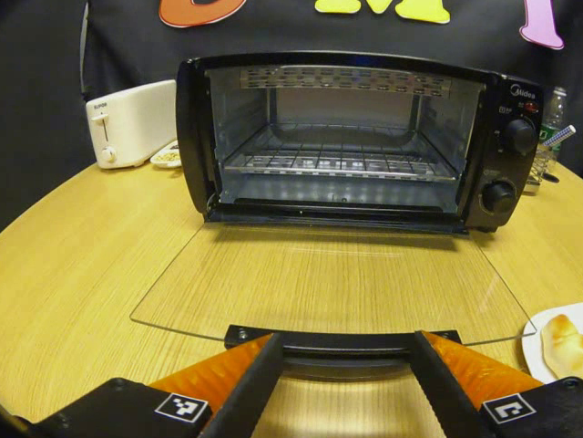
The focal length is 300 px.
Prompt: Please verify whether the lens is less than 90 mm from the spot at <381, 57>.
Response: no

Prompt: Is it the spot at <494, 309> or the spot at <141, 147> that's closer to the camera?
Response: the spot at <494, 309>

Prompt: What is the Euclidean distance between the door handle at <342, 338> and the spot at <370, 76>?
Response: 217 mm

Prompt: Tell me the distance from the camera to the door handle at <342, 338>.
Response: 159 mm

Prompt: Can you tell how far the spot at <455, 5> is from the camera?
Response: 431 mm

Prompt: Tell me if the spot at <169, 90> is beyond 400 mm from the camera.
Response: yes

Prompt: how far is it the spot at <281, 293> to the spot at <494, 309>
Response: 168 mm

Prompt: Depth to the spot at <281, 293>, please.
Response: 218 mm

